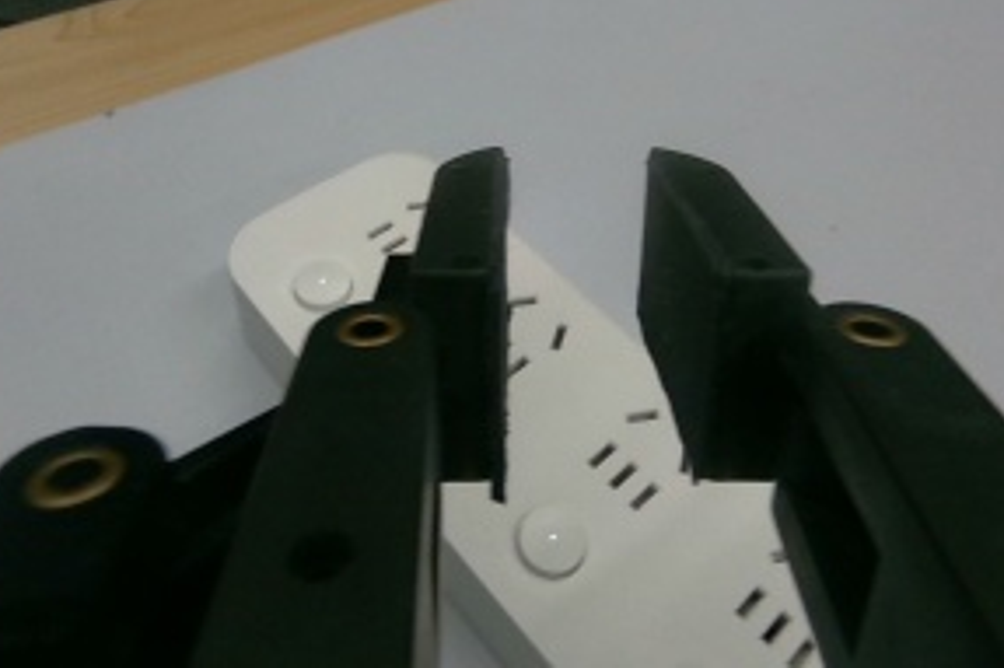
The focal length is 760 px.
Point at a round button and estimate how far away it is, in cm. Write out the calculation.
Position in the image: (550, 529)
Edges: (552, 508), (552, 578)
Apparent size = 578 − 508 = 70 px
True size ≈ 1.4 cm
Distance from the camera = focal length × true size / apparent size = 760 × 1.4 / 70 = 15.2 cm
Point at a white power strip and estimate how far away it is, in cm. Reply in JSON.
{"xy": [620, 571], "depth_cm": 15.6}
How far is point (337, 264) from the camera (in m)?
0.20
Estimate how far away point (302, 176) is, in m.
0.26
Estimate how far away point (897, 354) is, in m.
0.07
